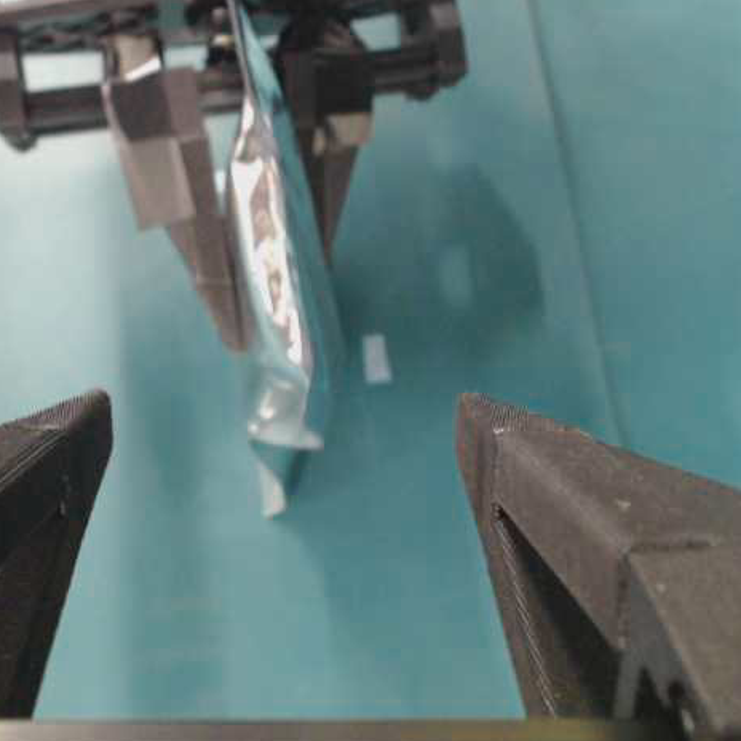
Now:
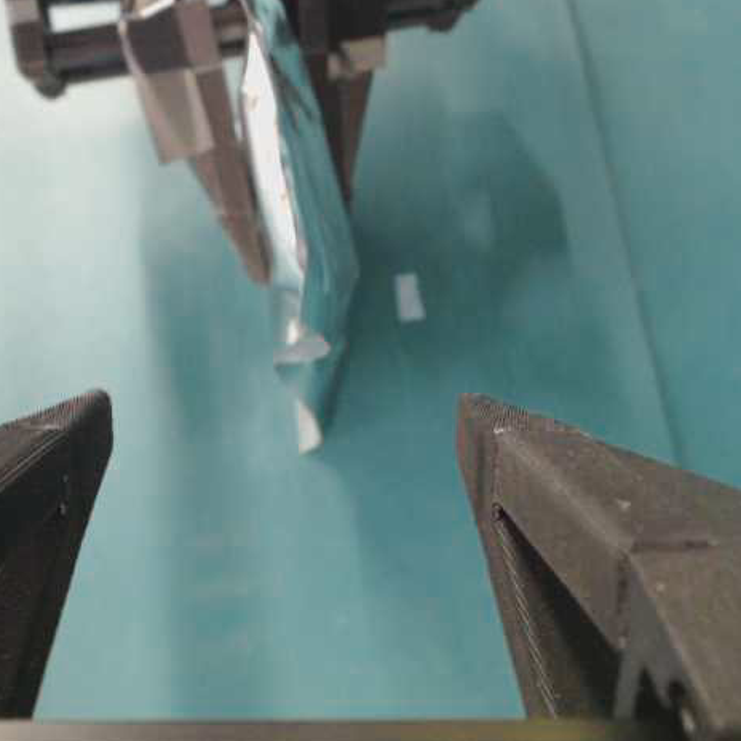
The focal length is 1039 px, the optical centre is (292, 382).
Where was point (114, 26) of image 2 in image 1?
[97, 88]
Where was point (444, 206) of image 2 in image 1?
[413, 269]
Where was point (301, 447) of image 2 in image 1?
[265, 511]
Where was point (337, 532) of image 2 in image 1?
[303, 598]
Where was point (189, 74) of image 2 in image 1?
[173, 141]
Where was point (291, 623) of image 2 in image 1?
[255, 691]
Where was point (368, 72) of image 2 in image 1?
[352, 148]
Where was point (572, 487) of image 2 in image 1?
on the gripper
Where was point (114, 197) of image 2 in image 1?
[81, 250]
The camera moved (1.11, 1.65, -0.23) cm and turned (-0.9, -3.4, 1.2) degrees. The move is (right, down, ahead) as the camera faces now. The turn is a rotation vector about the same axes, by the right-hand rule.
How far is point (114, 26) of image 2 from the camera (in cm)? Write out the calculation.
Match in image 1: (97, 88)
Lens distortion: small
With the camera's turn undone = (97, 88) rotated by (0.9, 3.4, -1.2) degrees = (153, 77)
Disparity in y = 77 - 26 = 51 px
Pixels from centre = 77 - 382 = -305 px
Depth = (focal length * move down - pixels from centre * move ahead) / disparity = (1039 * 1.65 - (-305) * (-0.23)) / 51 = (1714.35 - 70.15) / 51 = 1644.2 / 51 = 32.2 cm
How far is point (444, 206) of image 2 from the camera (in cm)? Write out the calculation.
Match in image 1: (413, 269)
Lens distortion: small
With the camera's turn undone = (413, 269) rotated by (0.9, 3.4, -1.2) degrees = (474, 248)
Disparity in y = 248 - 206 = 42 px
Pixels from centre = 248 - 382 = -134 px
Depth = (focal length * move down - pixels from centre * move ahead) / disparity = (1039 * 1.65 - (-134) * (-0.23)) / 42 = (1714.35 - 30.82) / 42 = 1683.53 / 42 = 40.1 cm
